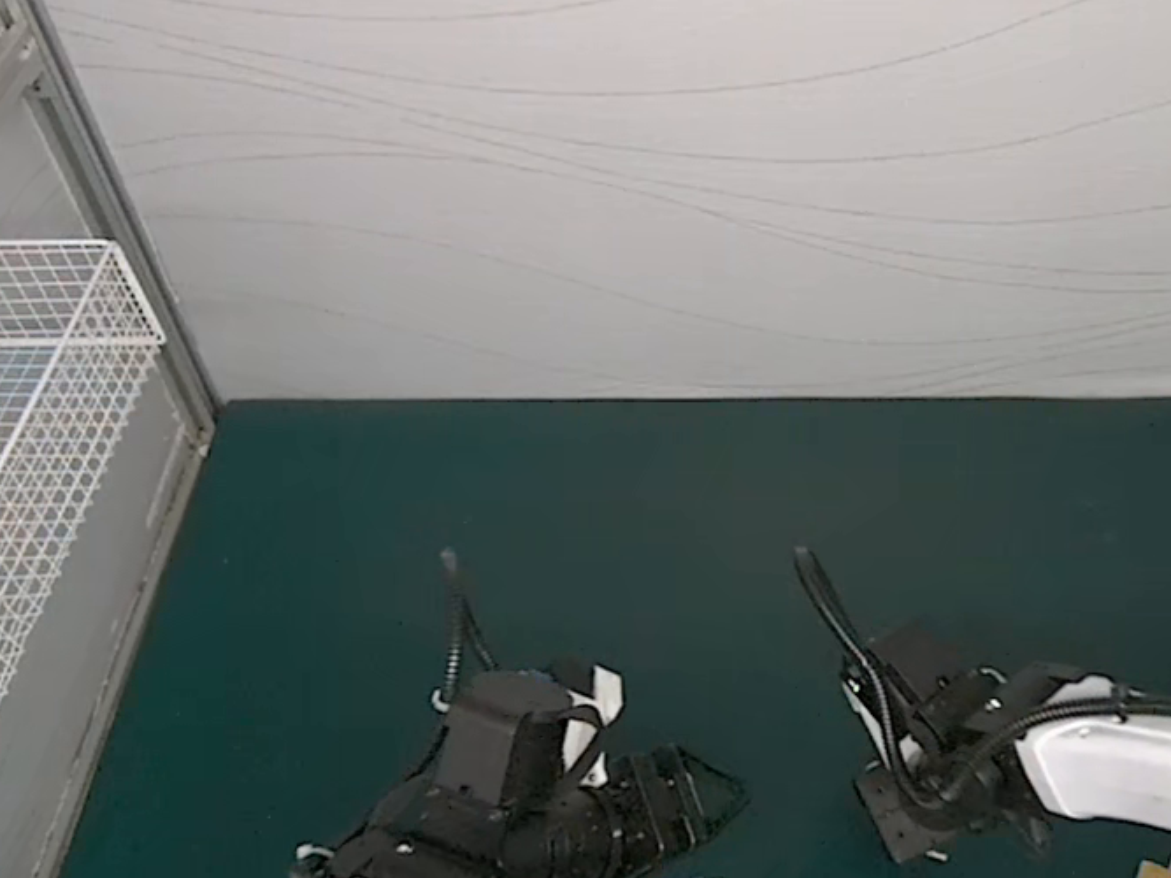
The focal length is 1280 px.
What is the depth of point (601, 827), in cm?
74.9
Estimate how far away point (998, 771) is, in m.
0.699
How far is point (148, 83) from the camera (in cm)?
99.7
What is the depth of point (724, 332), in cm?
121.0
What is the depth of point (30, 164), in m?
1.001
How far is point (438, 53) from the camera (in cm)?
99.2
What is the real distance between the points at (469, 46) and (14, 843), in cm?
68.9
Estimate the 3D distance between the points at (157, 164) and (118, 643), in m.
0.410
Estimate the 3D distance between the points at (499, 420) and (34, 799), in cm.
51.0
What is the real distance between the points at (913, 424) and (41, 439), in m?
0.777
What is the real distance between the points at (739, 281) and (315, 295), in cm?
38.8
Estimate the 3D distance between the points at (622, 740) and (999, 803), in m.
0.253
